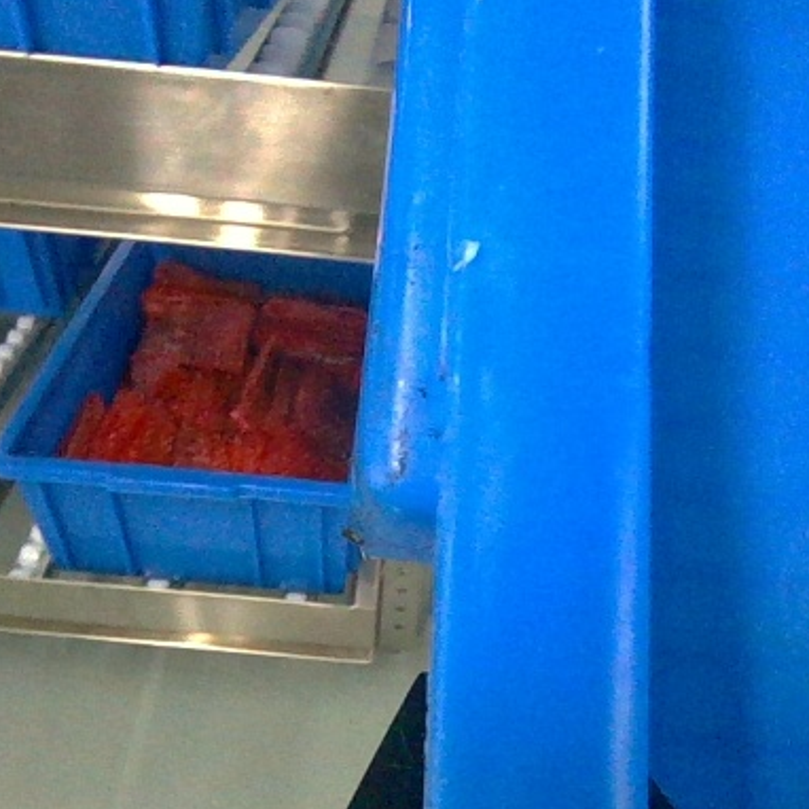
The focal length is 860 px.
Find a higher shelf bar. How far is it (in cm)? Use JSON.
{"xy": [41, 138], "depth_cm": 44.7}
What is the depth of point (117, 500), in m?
0.849
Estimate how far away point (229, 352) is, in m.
1.076
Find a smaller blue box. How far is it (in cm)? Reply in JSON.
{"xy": [198, 435], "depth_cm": 98.0}
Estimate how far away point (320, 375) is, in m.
1.104
